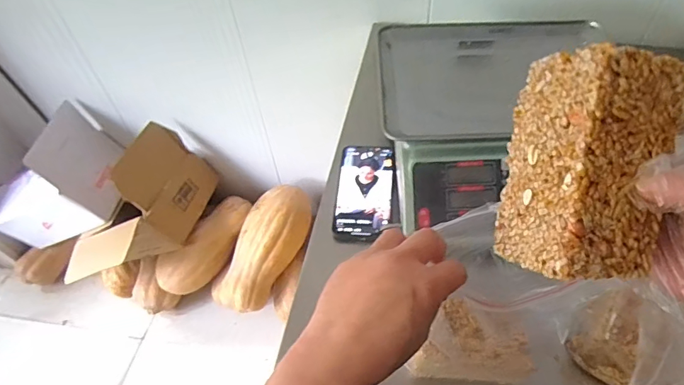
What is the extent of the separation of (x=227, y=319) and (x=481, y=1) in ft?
3.69

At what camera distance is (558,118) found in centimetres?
23.4

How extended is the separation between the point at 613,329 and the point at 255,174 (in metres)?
1.12

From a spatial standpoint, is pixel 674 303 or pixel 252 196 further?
pixel 252 196

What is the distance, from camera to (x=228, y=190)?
136.8 cm

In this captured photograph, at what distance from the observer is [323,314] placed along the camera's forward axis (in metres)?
0.26

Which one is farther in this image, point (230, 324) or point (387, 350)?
point (230, 324)

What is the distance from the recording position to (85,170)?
1.28 meters

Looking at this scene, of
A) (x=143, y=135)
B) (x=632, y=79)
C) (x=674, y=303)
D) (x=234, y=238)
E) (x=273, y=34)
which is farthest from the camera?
(x=234, y=238)

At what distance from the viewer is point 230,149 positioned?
134.4 cm

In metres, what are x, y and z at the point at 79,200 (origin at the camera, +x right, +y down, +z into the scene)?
(-0.684, 0.026, 1.245)

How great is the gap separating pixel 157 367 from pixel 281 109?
2.733 feet

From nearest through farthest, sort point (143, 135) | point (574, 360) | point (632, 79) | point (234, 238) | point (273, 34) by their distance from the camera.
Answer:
1. point (632, 79)
2. point (574, 360)
3. point (273, 34)
4. point (143, 135)
5. point (234, 238)

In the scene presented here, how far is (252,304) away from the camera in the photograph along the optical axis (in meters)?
1.20

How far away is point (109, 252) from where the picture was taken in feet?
4.33

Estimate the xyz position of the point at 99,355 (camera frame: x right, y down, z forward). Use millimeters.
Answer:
(-688, 469, 1318)

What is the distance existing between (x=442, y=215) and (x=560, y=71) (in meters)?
0.33

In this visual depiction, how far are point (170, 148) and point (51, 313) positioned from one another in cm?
68.5

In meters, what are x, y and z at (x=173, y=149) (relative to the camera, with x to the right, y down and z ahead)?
(-0.439, -0.111, 1.238)

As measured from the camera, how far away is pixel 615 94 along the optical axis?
0.700 feet

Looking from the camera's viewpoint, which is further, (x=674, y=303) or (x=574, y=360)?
(x=574, y=360)

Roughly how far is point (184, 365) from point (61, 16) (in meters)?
0.95

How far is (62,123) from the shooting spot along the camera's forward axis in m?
1.24
